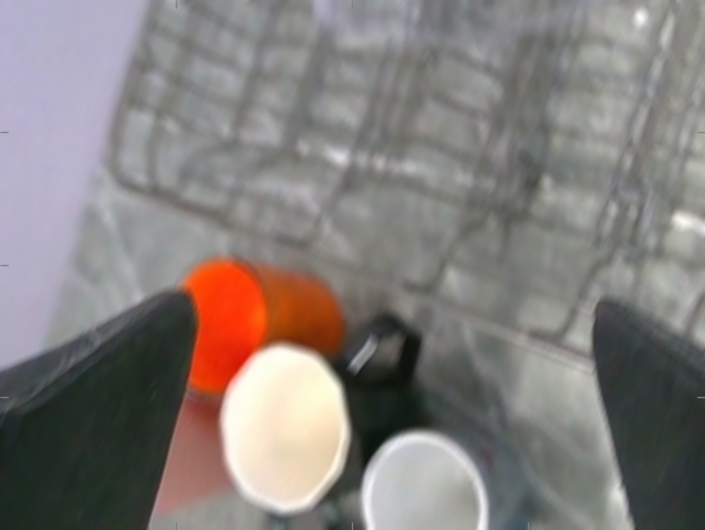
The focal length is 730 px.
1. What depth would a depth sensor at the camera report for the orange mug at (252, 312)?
approximately 18.0 inches
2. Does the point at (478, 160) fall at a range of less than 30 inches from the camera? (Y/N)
Y
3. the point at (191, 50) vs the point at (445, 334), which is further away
the point at (191, 50)
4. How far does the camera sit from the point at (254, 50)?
approximately 23.6 inches
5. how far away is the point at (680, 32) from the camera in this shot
approximately 15.8 inches
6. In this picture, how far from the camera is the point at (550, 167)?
approximately 17.2 inches
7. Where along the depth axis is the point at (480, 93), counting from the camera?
approximately 18.6 inches
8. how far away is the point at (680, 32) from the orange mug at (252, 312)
approximately 12.0 inches
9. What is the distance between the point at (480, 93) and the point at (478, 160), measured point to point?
approximately 1.8 inches
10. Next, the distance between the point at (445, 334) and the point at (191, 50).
approximately 14.1 inches
